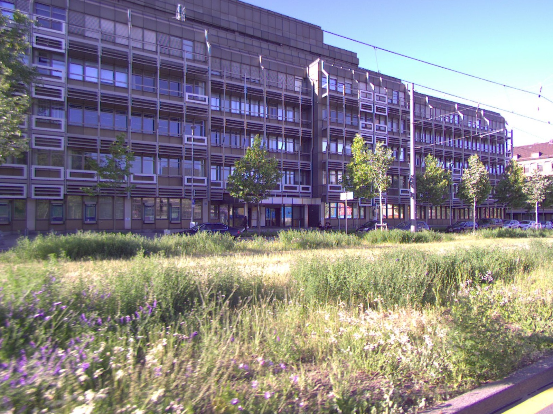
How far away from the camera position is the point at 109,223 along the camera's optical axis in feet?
104

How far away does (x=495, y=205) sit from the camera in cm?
6771

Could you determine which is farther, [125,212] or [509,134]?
[509,134]

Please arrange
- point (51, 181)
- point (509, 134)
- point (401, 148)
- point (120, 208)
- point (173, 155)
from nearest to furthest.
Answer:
1. point (51, 181)
2. point (120, 208)
3. point (173, 155)
4. point (401, 148)
5. point (509, 134)

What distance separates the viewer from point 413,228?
21.8 metres

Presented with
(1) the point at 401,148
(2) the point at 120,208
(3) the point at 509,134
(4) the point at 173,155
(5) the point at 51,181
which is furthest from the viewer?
(3) the point at 509,134

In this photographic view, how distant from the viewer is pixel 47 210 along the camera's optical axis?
29657 mm

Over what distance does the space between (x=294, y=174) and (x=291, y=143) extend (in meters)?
3.98

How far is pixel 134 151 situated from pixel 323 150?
22260 millimetres

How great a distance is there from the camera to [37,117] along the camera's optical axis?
29811 millimetres

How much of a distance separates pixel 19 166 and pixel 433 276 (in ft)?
110

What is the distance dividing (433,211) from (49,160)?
53765 millimetres

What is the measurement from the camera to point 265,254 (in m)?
9.93

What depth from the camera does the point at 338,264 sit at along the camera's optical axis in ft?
20.1

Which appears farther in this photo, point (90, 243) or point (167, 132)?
point (167, 132)

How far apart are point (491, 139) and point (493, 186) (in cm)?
1604

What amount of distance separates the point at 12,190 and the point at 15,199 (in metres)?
0.70

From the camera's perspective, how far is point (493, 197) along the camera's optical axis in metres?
55.0

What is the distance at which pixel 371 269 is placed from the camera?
5.29 meters

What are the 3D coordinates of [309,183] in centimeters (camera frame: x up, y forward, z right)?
(290, 4400, 425)

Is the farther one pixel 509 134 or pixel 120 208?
pixel 509 134

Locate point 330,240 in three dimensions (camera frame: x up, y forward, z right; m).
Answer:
(-1.47, 15.59, 2.48)

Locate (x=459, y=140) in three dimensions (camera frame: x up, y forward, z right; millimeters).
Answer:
(11042, 58376, 31492)
